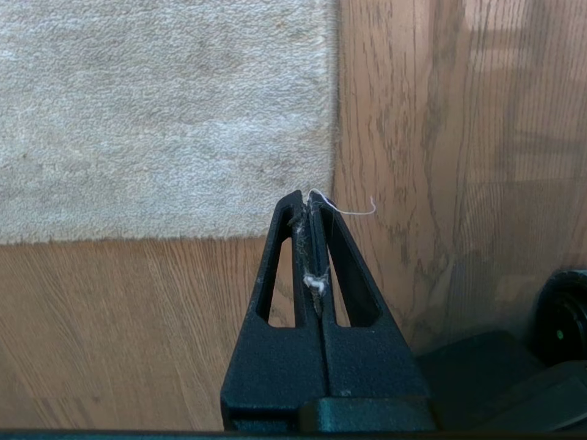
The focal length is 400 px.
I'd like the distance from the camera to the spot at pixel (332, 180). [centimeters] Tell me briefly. The spot at pixel (332, 180) is at a depth of 45.1 cm.
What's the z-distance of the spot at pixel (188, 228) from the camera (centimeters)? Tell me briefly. Measured from the camera, the spot at pixel (188, 228) is 44.8 cm away.
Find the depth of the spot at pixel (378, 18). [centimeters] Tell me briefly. From where the picture was taken, the spot at pixel (378, 18) is about 38.5 cm away.
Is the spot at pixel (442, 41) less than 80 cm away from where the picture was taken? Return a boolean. true
